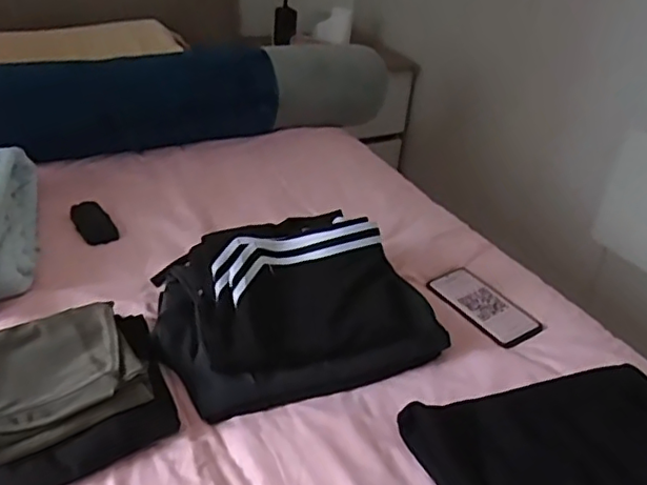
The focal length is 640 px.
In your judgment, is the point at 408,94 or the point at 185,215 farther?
the point at 408,94

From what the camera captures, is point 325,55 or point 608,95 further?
point 608,95

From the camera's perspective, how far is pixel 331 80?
139.0 centimetres

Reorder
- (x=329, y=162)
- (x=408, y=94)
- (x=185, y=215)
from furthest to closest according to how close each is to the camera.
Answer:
(x=408, y=94) > (x=329, y=162) > (x=185, y=215)

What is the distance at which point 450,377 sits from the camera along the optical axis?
2.575ft

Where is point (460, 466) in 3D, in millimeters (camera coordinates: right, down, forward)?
(135, 222, 629)

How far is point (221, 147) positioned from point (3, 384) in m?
0.756

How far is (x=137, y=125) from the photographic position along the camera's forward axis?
1294mm

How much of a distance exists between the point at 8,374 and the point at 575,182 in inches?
54.78

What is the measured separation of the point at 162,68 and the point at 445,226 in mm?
656

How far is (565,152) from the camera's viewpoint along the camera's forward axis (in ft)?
5.570

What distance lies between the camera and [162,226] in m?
1.044

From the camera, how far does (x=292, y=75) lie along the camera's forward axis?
1.347 metres

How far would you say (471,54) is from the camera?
1.905m

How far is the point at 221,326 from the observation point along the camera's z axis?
2.407 feet

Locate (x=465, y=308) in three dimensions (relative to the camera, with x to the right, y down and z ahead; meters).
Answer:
(0.204, 0.096, 0.918)

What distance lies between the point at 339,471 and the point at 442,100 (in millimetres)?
1602

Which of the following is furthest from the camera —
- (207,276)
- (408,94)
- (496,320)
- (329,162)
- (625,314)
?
(408,94)

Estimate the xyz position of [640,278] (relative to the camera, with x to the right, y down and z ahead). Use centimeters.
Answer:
(68.2, 7.7, 138.2)

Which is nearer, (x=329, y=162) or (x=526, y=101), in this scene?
(x=329, y=162)

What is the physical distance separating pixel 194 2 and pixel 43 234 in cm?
97.1

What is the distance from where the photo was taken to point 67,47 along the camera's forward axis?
1.519 metres

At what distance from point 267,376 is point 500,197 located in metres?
1.364
